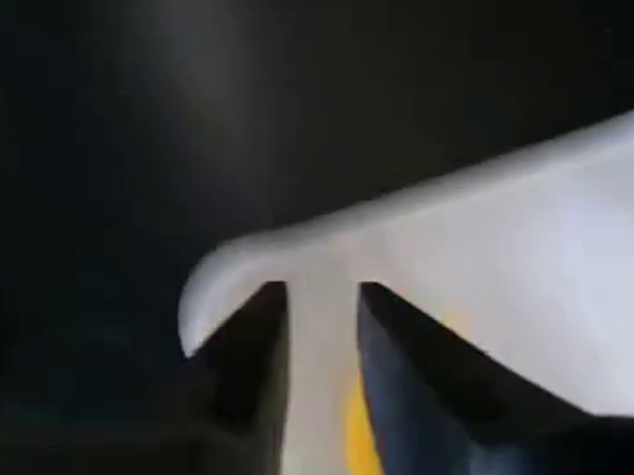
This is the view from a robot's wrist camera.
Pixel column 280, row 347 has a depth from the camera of 8.0 cm.
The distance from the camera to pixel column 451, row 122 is 25.0 cm.
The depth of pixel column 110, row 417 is 23.4 cm.
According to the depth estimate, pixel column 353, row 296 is 24.1 cm from the camera.
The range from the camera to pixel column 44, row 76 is 23.6 cm.
